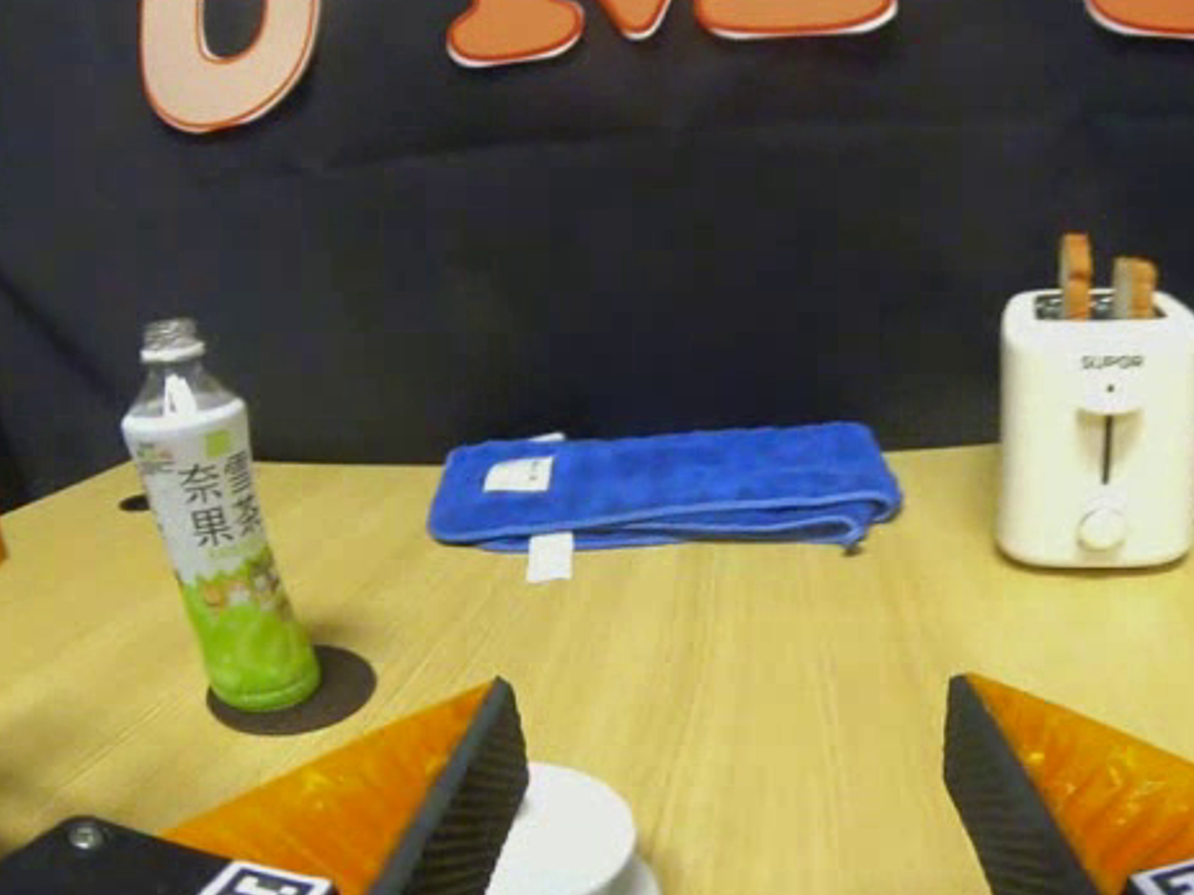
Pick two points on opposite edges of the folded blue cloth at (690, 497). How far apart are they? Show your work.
Actual span ≈ 35.5 cm
Edge pixels: (426, 519), (896, 481)
Span in pixels = √((896 - 426)² + (519 - 481)²) = 472 px
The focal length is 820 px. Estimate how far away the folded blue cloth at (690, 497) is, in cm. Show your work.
Depth = focal length · actual span / span in pixels = 820 · 35.5 / 472 = 61.7 cm
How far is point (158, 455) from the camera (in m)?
0.285
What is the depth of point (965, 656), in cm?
36.5
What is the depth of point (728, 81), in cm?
63.0
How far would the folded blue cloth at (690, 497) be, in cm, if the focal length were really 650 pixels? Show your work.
Depth = focal length · actual span / span in pixels = 650 · 35.5 / 472 = 48.9 cm
